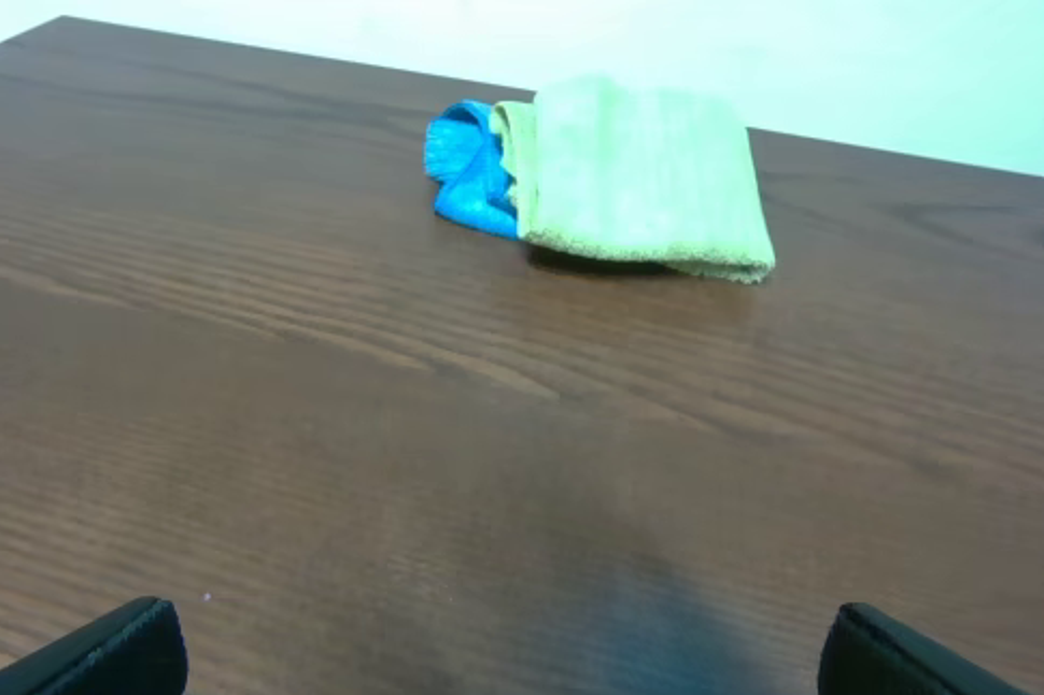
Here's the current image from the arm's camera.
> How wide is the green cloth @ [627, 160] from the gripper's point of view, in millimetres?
143 millimetres
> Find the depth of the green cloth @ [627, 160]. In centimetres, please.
38.2 centimetres
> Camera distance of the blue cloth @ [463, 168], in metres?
0.425 metres
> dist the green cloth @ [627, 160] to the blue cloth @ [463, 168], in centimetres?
10.1 centimetres
